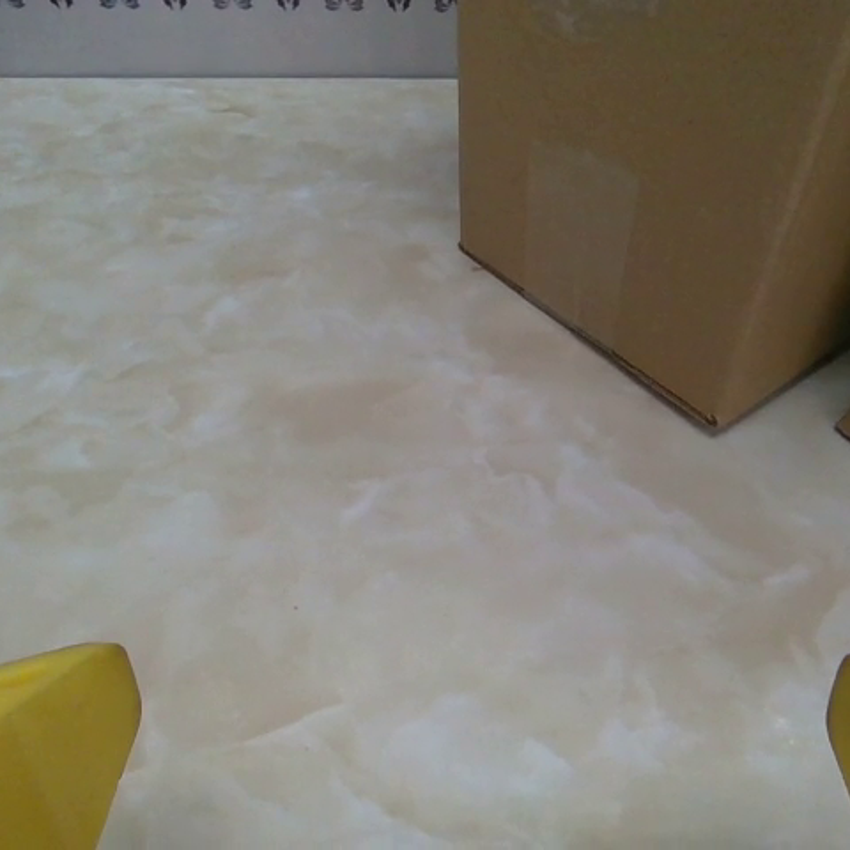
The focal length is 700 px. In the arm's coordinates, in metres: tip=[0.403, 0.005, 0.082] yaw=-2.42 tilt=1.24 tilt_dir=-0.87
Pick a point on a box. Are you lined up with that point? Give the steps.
Box: at (723, 185)
Spot straight below the gripper: (463, 833)
Error right in the image ≈ 0.061 m
Error up in the image ≈ 0.126 m
Image right, in the arm's axes = (cos(yaw), sin(yaw)) = (cos(-2.42), sin(-2.42)) = (-0.751, -0.661)
Image up, in the arm's axes = (-sin(yaw), cos(yaw)) = (0.661, -0.751)
Move = error right × image right + error up × image up = 0.061 × (-0.751, -0.661) + 0.126 × (0.661, -0.751) = (0.037, -0.135) m
New position = tip + move = (0.403, 0.005) + (0.037, -0.135) = (0.440, -0.130) m
Distance to move = √(0.037² + (-0.135)²) = 0.140 m
Lined up (within 0.02 m)? 0.140 ≥ 0.02, so no
